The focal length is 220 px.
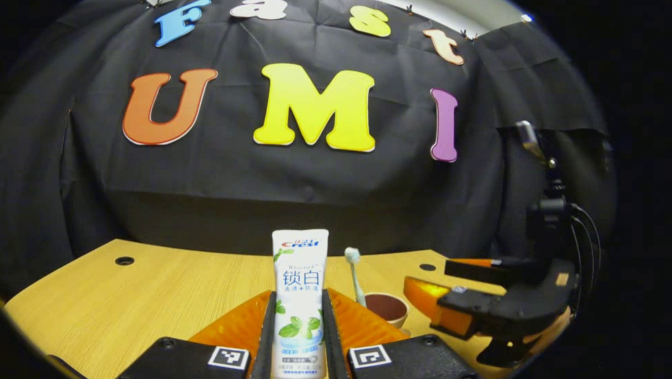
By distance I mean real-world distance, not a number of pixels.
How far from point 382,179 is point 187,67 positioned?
70.1 centimetres

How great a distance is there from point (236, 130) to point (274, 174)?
166 mm

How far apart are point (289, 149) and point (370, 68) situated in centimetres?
42.5

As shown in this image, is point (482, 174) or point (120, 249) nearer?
point (120, 249)

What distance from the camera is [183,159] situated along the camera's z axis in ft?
1.49

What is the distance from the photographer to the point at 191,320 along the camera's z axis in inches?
8.75

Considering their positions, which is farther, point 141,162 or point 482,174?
point 482,174

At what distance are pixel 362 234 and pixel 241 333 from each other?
58.5cm

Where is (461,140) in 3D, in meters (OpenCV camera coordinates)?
(0.483, -0.215, 0.718)

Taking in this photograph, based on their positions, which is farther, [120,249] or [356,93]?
[356,93]

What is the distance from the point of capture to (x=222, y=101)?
1.581 feet

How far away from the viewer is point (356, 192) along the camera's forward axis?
61.8 centimetres

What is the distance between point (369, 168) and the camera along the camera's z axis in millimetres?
633

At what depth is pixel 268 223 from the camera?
54.5cm

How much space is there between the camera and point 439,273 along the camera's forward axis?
0.53m

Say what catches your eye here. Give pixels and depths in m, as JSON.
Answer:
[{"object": "toothpaste", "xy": [298, 307], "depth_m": 0.111}, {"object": "desktop", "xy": [139, 300], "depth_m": 0.210}]

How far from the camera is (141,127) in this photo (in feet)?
1.31

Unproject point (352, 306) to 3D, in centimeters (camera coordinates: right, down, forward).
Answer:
(1.2, 7.9, 11.5)
